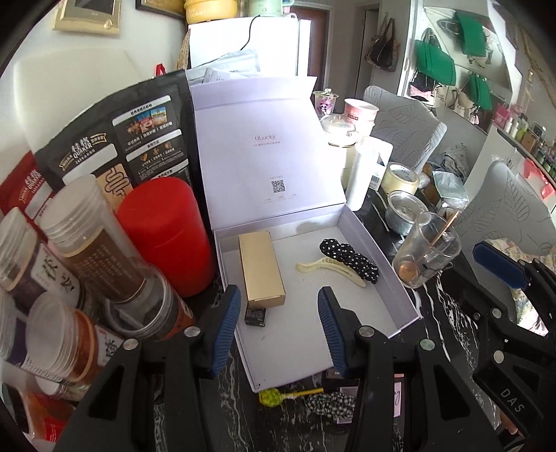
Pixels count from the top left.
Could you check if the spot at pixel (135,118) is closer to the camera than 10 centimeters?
no
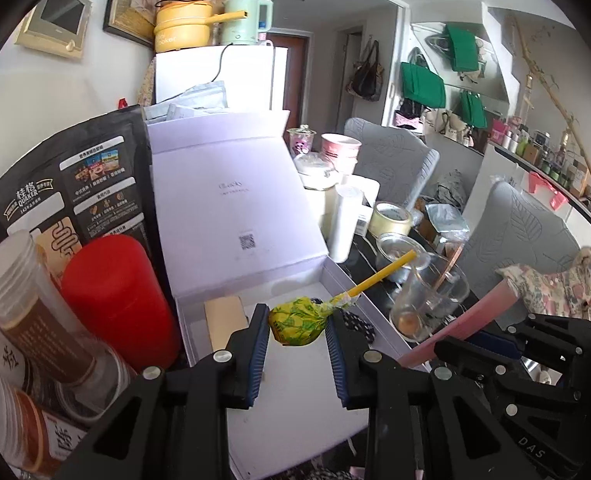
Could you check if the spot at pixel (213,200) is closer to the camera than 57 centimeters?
yes
